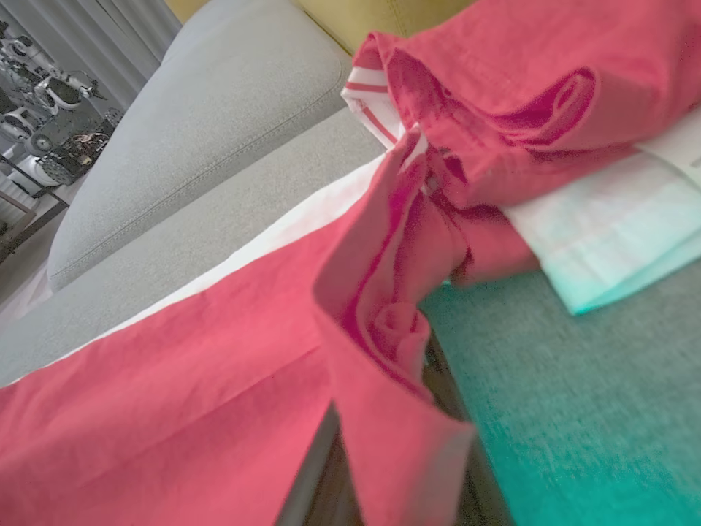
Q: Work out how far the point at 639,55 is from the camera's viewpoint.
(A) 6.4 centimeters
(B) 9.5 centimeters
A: B
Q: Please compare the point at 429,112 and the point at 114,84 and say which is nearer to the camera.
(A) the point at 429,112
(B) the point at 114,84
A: A
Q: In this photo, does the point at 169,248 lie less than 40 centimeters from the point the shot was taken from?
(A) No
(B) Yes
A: B
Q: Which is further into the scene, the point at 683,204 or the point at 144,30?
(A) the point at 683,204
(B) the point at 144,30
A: B
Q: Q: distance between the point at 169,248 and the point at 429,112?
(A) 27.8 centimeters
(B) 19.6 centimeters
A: B
